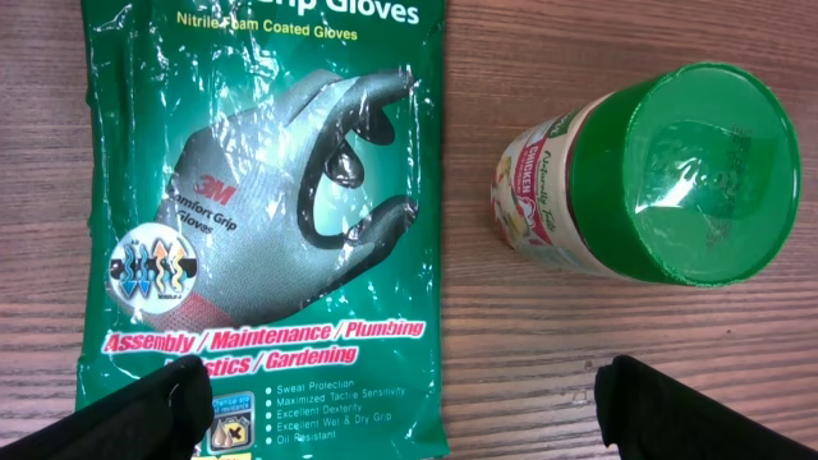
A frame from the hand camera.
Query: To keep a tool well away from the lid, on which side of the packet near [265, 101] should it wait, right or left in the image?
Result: left
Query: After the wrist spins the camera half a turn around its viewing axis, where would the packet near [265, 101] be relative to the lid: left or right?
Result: right
